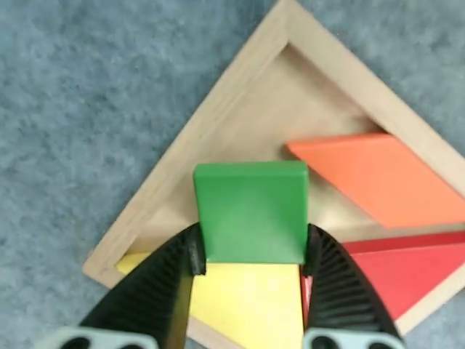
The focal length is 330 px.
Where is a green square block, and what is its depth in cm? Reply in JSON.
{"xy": [252, 203], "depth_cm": 10.5}
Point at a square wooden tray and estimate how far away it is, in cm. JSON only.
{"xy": [293, 85], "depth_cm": 11.1}
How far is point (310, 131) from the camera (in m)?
0.116
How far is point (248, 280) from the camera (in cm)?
13.0
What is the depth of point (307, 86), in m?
0.111
